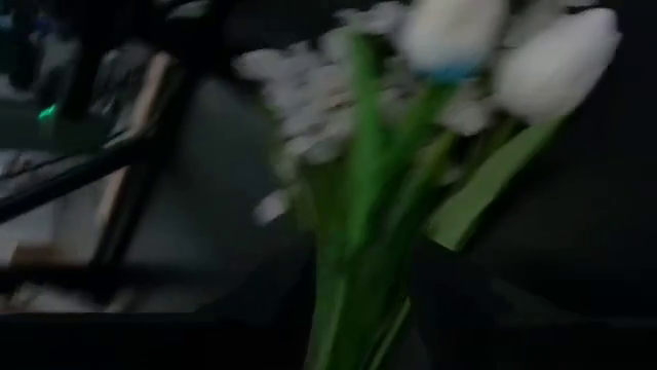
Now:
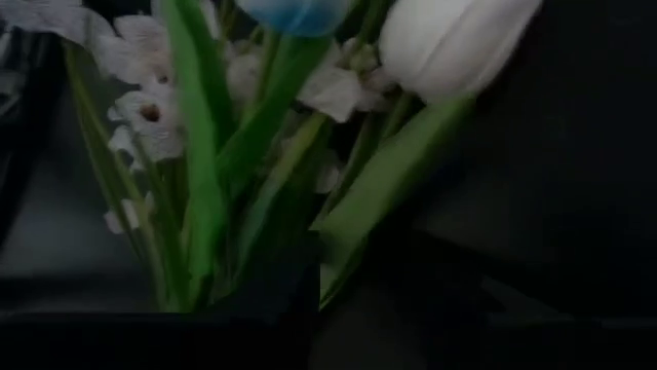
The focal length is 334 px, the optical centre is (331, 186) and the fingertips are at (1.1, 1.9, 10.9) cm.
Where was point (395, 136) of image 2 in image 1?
[504, 147]
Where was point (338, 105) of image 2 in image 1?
[468, 124]
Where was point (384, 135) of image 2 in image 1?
[495, 145]
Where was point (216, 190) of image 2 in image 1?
[372, 184]
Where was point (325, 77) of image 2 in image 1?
[459, 106]
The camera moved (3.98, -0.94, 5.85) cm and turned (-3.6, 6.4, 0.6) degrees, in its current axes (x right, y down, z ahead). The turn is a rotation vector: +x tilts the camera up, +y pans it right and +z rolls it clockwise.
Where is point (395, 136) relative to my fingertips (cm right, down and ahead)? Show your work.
Match in image 1: (504, 147)
Lens distortion: small
With the camera's turn undone = (504, 147) rotated by (3.6, -6.4, -0.6) degrees = (460, 126)
Parallax in x = 460 - 395 = 65 px
Pixels from centre = 460 - 331 = 129 px
Depth = (focal length * move right - pixels from centre * move ahead) / parallax = (334 * 3.98 - 129 * 5.85) / 65 = (1329.32 - 754.65) / 65 = 574.67 / 65 = 8.8 cm
Right of the camera = (x - centre x) * depth / focal length = (395 - 331) * 8.8 / 334 = 1.7 cm
Down from the camera = (y - centre y) * depth / focal length = (136 - 186) * 8.8 / 334 = -1.3 cm
From the fingertips = (right, down, depth) - fingertips = (1.7, -1.3, 8.8) - (1.1, 1.9, 10.9) = (0.6, -3.2, -2.1) cm
Would the fingertips close on that exact spot? no
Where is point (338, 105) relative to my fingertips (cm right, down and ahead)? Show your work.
Match in image 1: (468, 124)
Lens distortion: small
With the camera's turn undone = (468, 124) rotated by (3.6, -6.4, -0.6) degrees = (427, 104)
Parallax in x = 427 - 338 = 89 px
Pixels from centre = 427 - 331 = 96 px
Depth = (focal length * move right - pixels from centre * move ahead) / parallax = (334 * 3.98 - 96 * 5.85) / 89 = (1329.32 - 561.6) / 89 = 767.72 / 89 = 8.6 cm
Right of the camera = (x - centre x) * depth / focal length = (338 - 331) * 8.6 / 334 = 0.2 cm
Down from the camera = (y - centre y) * depth / focal length = (105 - 186) * 8.6 / 334 = -2.1 cm
From the fingertips = (right, down, depth) - fingertips = (0.2, -2.1, 8.6) - (1.1, 1.9, 10.9) = (-0.9, -4.0, -2.3) cm
Would the fingertips close on that exact spot? no
